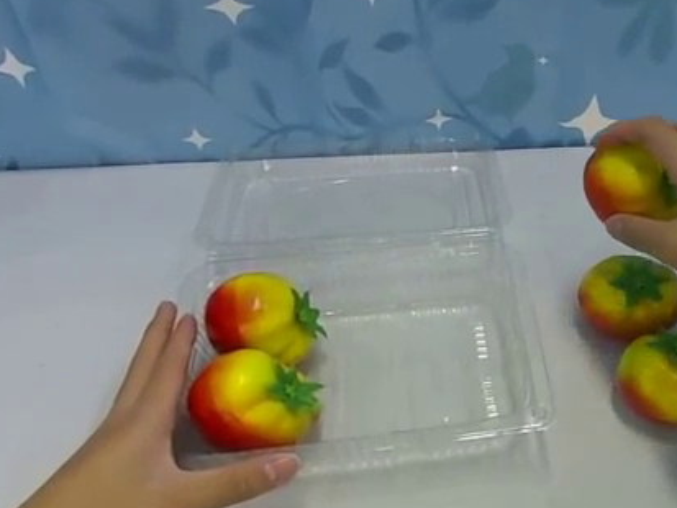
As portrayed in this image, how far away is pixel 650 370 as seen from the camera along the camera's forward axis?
45.3 cm

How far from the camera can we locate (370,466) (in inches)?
19.56

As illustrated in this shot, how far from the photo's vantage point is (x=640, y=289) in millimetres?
502

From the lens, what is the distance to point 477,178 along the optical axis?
69.1cm

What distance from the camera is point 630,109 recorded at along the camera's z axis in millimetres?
665

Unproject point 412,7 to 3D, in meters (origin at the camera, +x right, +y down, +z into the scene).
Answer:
(0.057, -0.218, 0.619)

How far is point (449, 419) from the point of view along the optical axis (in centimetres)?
51.1

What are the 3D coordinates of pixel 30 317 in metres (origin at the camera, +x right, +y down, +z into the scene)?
(-0.199, 0.047, 0.610)

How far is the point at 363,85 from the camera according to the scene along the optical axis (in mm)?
682

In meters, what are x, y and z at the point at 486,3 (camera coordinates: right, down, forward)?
(0.114, -0.224, 0.609)

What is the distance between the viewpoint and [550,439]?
0.487 m

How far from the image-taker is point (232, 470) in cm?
43.9
